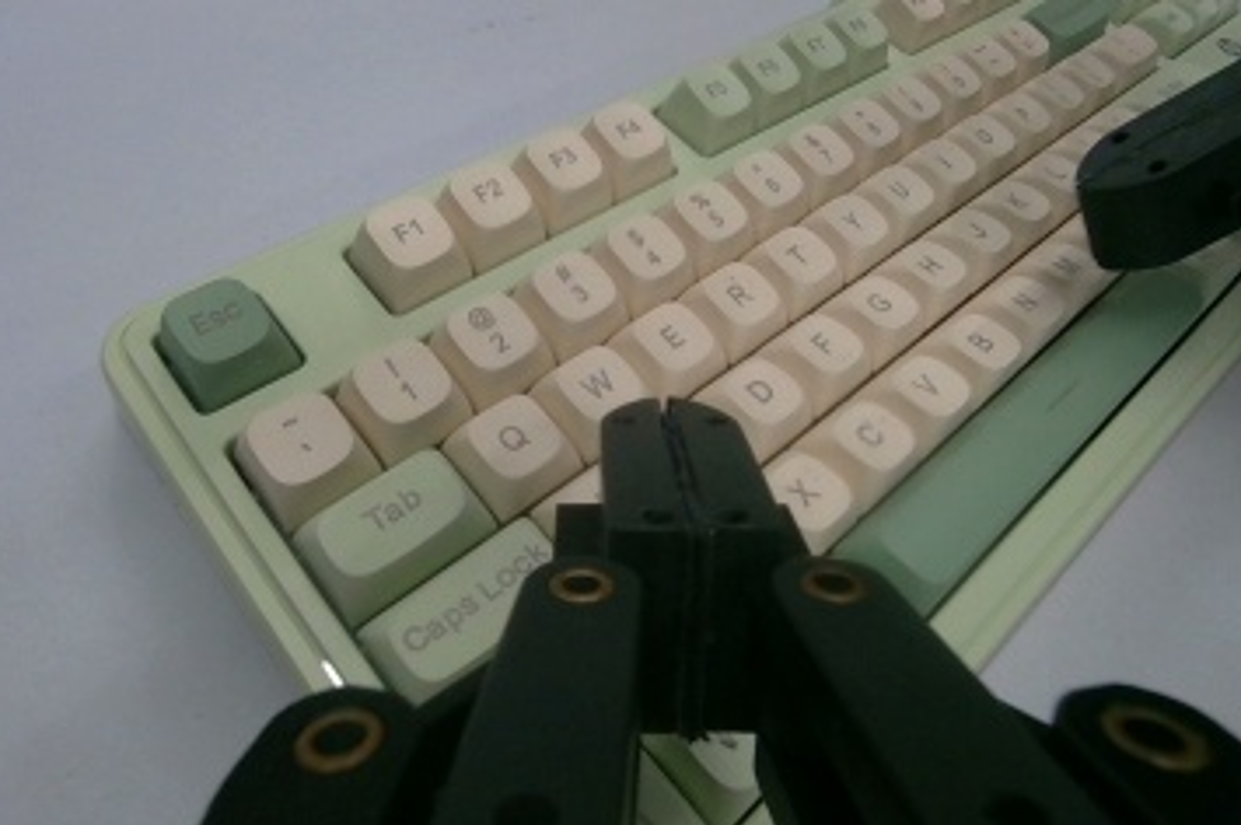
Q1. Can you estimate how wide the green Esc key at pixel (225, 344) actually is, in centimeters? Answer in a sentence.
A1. Side to side, the width of the green Esc key at pixel (225, 344) is about 1.9 centimeters.

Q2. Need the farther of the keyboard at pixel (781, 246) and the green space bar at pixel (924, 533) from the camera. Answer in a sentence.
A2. For the keyboard at pixel (781, 246) versus the green space bar at pixel (924, 533), the deeper object is the keyboard.

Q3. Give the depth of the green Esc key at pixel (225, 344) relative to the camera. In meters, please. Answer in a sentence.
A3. In camera coordinates, the green Esc key at pixel (225, 344) has a depth of 0.126 meters.

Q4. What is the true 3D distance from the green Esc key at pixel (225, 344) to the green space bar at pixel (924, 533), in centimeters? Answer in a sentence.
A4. The estimated distance from the green space bar at pixel (924, 533) to the green Esc key at pixel (225, 344) is 12.2 centimeters.

